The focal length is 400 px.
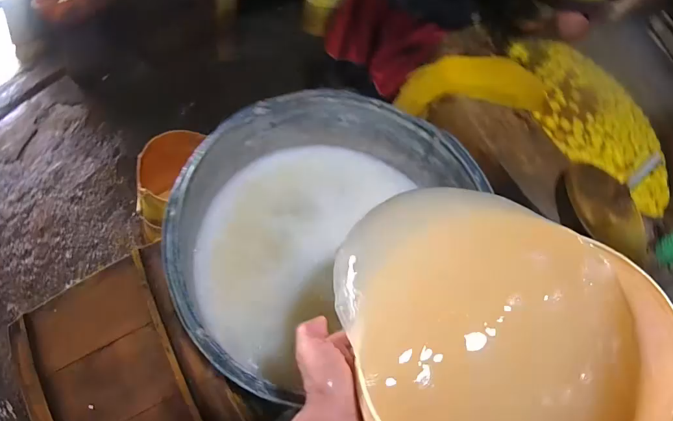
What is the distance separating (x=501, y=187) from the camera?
0.948 metres

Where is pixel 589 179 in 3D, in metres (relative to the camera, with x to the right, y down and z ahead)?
(0.628, -0.095, 0.864)

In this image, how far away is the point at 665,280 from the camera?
837 millimetres

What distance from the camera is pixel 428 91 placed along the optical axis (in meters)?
1.004

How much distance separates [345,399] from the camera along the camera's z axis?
31.6cm

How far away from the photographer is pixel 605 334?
0.321m

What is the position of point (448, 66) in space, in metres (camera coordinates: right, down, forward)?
(0.268, -0.373, 0.951)

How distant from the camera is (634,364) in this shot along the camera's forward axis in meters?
0.312

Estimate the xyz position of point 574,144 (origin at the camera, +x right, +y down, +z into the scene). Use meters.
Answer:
(0.782, -0.244, 1.164)

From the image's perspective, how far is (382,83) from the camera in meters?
1.260

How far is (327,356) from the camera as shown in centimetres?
34.1

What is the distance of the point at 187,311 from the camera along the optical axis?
0.564 meters
